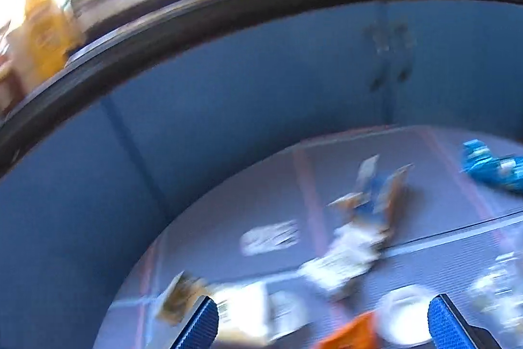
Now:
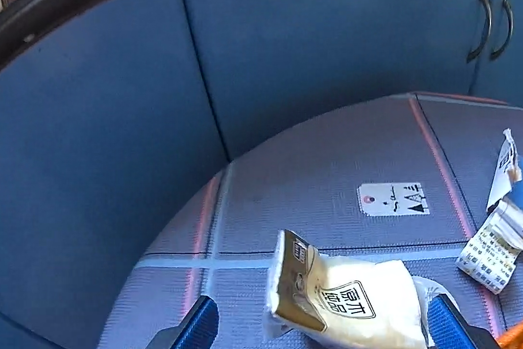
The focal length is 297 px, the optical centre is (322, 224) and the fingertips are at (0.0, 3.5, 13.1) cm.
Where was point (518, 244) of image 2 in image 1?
[365, 256]
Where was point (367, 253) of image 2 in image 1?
[242, 280]
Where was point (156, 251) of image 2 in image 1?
[122, 296]
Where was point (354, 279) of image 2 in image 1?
[227, 297]
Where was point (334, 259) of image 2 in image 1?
[219, 286]
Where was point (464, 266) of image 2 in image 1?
[308, 281]
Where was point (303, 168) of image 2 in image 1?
[211, 224]
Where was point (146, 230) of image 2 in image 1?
[115, 280]
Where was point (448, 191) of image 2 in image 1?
[312, 223]
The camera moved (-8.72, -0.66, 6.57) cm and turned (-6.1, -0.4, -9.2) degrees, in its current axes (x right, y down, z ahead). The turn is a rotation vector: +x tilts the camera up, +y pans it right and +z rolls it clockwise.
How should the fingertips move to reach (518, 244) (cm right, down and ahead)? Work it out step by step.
Same point in image 1: (365, 256)
Lens distortion: too large to triangulate
Depth ≈ 14.8 cm
Right of the camera ≈ 11.7 cm
Down from the camera ≈ 1.2 cm
Offset = (right, down, depth) - fingertips = (11.7, 1.2, 14.8) - (0.0, 3.5, 13.1) = (11.7, -2.3, 1.7) cm
Between the fingers? no
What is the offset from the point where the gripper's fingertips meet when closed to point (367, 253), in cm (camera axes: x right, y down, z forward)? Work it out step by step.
Same point in image 1: (242, 280)
Lens distortion: small
Without the rotation = (242, 280) rotated by (6.1, 0.4, 9.2) degrees = (240, 235)
Shift in x = 240 - 367 = -127 px
Pixels from centre = 240 - 322 = -82 px
Depth = (focal length · move right - pixels from centre · move ahead) / shift = (297 · (-8.72) - (-82) · 6.57) / (-127) = (-2589.84 - (-538.74)) / (-127) = -2051.1 / (-127) = 16.2 cm
Right of the camera = (x - centre x) · depth / focal length = (367 - 322) · 16.2 / 297 = 2.5 cm
Down from the camera = (y - centre y) · depth / focal length = (253 - 224) · 16.2 / 297 = 1.6 cm
Offset = (right, down, depth) - fingertips = (2.5, 1.6, 16.2) - (0.0, 3.5, 13.1) = (2.5, -1.9, 3.1) cm
Between the fingers? no
